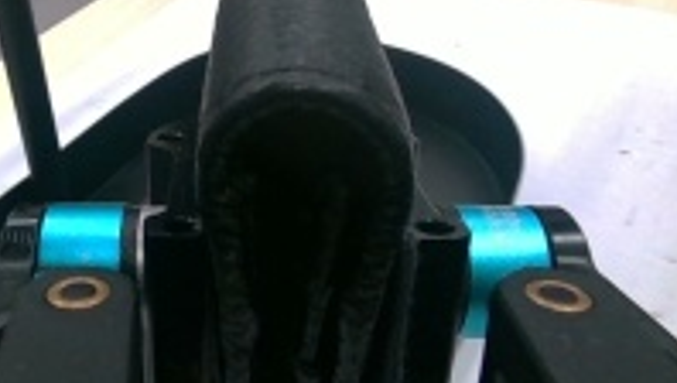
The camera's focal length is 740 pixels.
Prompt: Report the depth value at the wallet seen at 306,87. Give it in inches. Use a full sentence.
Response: The z-distance from the camera to the wallet seen at 306,87 is 2.6 inches.

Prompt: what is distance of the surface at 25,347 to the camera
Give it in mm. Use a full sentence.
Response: The surface at 25,347 has a depth from the camera of 63 millimetres.

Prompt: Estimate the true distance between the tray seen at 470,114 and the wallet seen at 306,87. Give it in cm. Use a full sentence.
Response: Taking depth into account, the tray seen at 470,114 and the wallet seen at 306,87 are 25.6 centimetres apart.

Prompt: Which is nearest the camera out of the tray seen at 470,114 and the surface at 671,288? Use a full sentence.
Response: Between the tray seen at 470,114 and the surface at 671,288, the one more in the foreground is the surface at 671,288.

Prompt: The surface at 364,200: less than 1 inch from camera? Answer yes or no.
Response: no

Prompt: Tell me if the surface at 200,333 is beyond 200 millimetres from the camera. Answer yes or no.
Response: no

